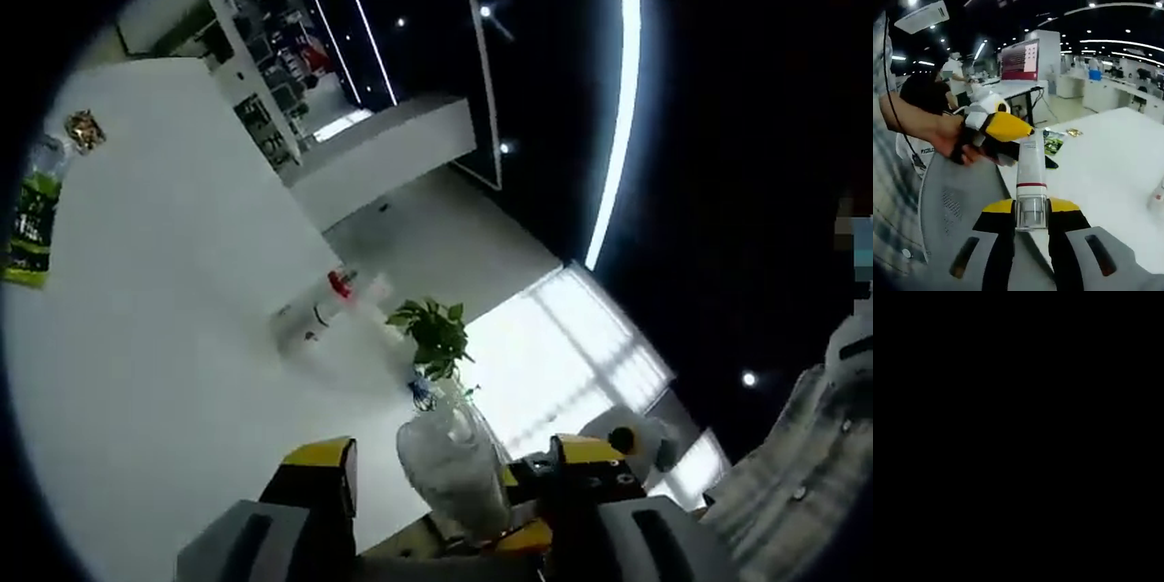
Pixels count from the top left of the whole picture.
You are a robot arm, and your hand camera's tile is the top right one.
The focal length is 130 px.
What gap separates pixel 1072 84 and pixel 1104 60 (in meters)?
2.889

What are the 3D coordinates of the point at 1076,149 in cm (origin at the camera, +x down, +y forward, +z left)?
(1.7, 42.2, -20.1)

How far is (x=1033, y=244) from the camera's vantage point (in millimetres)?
202

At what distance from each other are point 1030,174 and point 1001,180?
268 mm

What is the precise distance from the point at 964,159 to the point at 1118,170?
420mm

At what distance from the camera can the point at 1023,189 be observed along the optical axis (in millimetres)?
107

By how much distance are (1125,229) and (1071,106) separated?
3.120 meters

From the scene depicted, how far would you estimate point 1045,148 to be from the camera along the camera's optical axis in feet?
1.461

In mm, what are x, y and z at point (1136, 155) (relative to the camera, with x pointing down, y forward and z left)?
(44, 335, -451)

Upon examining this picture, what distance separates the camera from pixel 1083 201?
0.258 metres

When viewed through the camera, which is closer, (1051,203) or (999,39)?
(1051,203)

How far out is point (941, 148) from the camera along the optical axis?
21.5 centimetres

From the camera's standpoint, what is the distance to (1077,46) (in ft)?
12.660

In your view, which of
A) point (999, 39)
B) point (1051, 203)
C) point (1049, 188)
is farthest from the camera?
point (999, 39)

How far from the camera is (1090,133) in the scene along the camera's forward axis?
50.7 cm

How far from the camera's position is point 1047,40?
132.97 inches

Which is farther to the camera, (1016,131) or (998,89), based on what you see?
(998,89)
